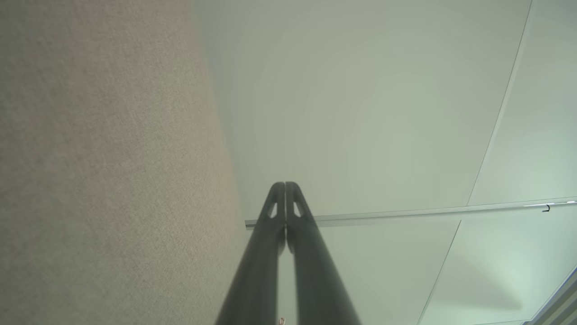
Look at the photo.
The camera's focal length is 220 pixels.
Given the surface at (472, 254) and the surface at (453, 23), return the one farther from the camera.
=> surface at (472, 254)
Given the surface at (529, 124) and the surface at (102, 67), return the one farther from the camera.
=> surface at (529, 124)
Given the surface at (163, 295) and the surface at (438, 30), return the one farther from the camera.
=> surface at (438, 30)
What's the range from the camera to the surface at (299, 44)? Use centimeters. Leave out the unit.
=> 61.0
